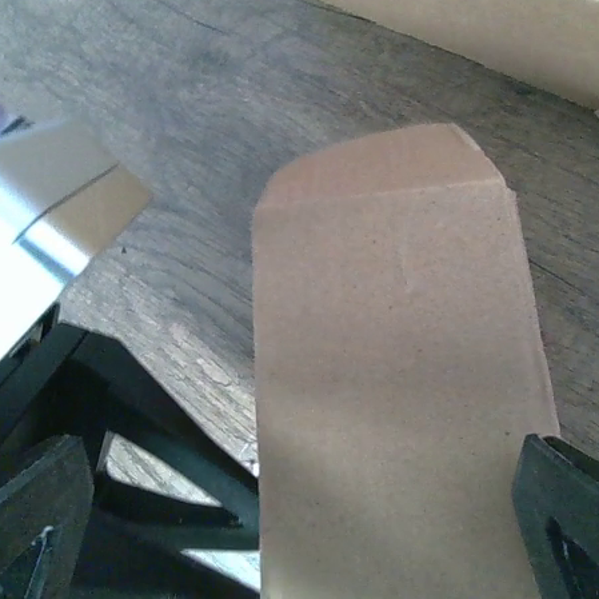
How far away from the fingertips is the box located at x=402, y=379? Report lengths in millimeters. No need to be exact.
30
